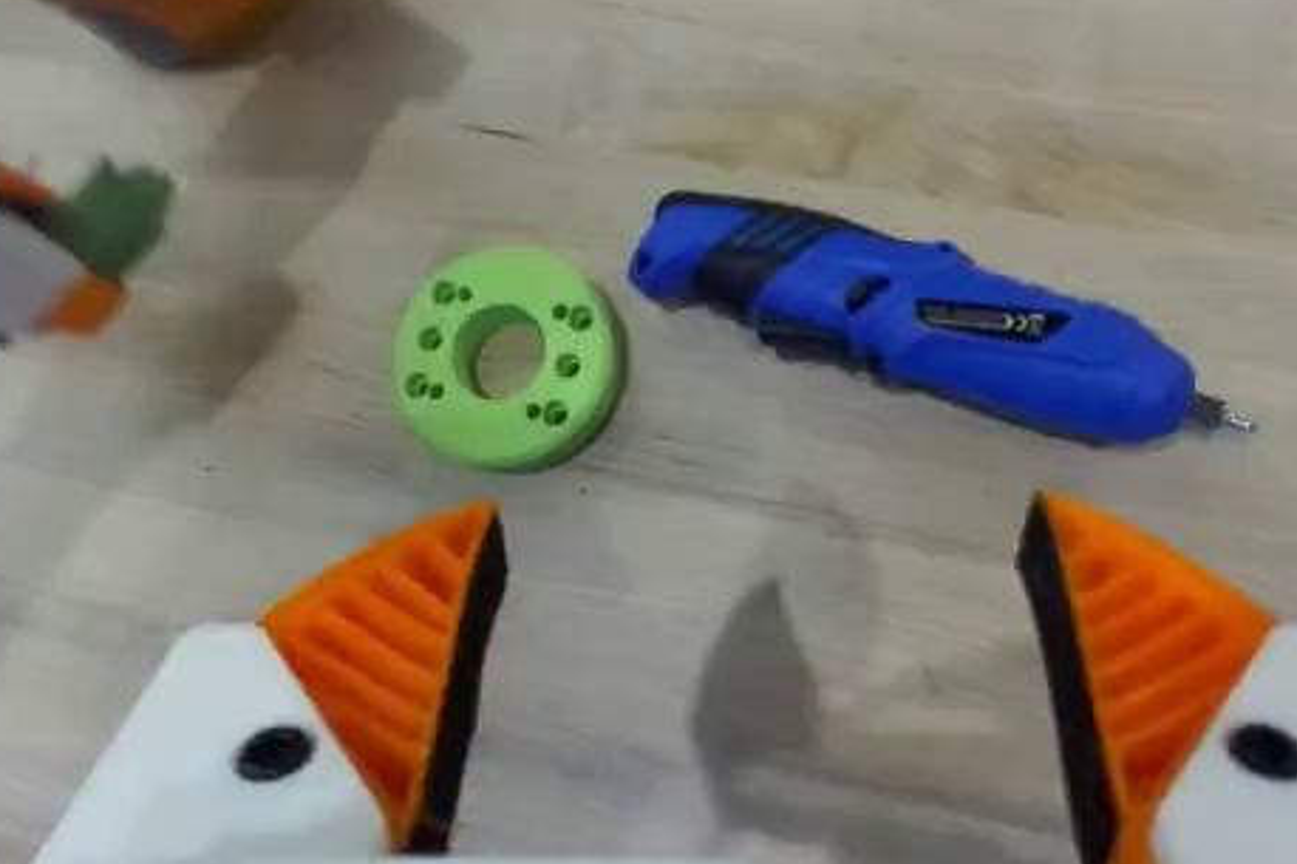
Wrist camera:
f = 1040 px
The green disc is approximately 9.0 cm in width.
